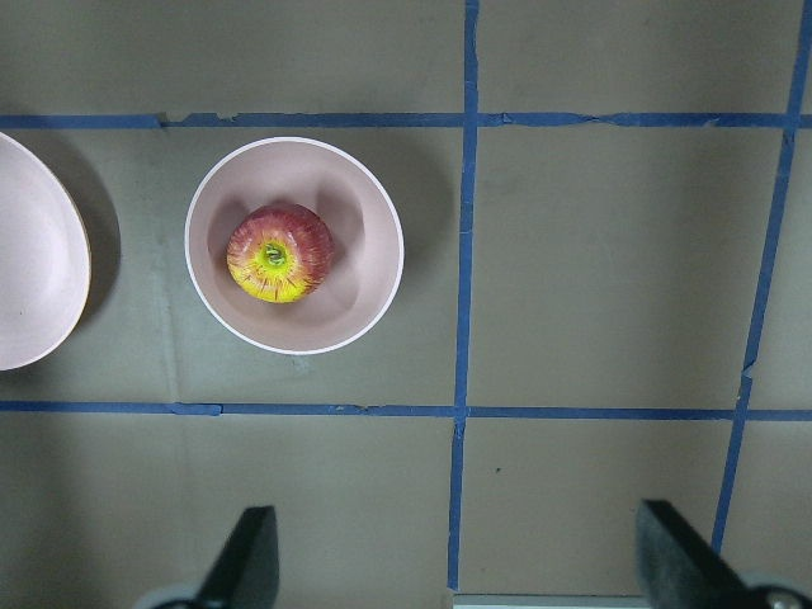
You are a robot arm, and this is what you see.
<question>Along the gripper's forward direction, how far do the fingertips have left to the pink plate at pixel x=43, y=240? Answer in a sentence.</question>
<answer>The remaining forward travel before the fingers are even with the pink plate at pixel x=43, y=240 is 31.5 cm.</answer>
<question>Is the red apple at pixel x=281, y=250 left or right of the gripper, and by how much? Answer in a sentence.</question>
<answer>To be in line with the red apple at pixel x=281, y=250, the fingertips should slide 10.0 cm to the left.</answer>
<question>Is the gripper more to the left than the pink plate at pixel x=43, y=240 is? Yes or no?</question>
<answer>No</answer>
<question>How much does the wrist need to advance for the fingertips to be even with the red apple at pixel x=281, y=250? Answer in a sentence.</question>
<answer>The axial distance from the jaws to the red apple at pixel x=281, y=250 is 24.7 cm.</answer>
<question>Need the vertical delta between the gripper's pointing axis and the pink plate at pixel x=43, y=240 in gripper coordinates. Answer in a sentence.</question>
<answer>To line the gripper up with the pink plate at pixel x=43, y=240 in its own frame, it must move 8.1 cm up.</answer>
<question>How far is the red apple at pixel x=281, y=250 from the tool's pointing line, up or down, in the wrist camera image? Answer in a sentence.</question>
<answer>According to the wrist camera, the red apple at pixel x=281, y=250 sits relative to the claw's center line at 7.3 cm up.</answer>
